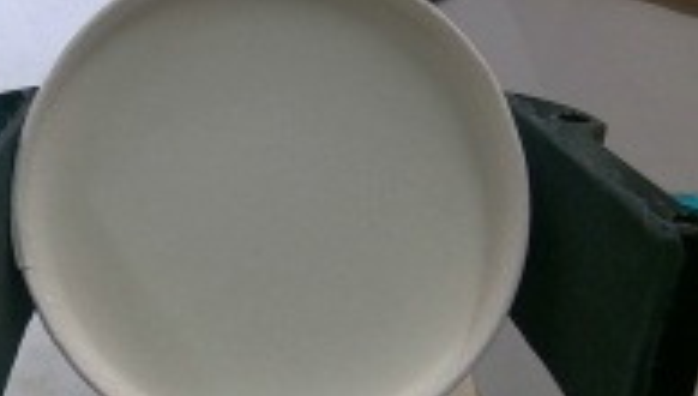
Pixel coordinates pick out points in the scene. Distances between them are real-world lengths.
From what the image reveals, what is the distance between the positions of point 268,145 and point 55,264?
0.03 m

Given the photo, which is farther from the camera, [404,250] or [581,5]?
[581,5]

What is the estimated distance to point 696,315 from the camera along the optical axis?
0.07 meters

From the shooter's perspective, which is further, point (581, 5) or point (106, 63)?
point (581, 5)

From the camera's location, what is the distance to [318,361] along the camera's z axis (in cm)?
8.3

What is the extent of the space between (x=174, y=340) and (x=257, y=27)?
3.3cm

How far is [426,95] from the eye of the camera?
0.08 meters

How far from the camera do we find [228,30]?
7.9 cm

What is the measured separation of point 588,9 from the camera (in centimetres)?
294.0

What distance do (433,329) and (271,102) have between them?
29 millimetres

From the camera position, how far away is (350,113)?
0.268ft

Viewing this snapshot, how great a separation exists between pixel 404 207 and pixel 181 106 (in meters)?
0.03

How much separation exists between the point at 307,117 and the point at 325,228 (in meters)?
0.01

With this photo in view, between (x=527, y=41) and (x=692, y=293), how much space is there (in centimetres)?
260.5

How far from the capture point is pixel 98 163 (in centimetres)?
7.7

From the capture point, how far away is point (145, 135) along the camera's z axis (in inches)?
3.06

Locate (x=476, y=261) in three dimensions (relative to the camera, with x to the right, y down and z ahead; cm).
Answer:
(1.3, 0.6, 8.6)

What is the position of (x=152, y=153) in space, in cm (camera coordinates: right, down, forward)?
(-2.0, -0.5, 7.8)

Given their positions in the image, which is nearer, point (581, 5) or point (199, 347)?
point (199, 347)

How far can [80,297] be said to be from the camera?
0.08 m

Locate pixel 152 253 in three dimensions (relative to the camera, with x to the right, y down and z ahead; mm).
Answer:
(-20, 6, 80)
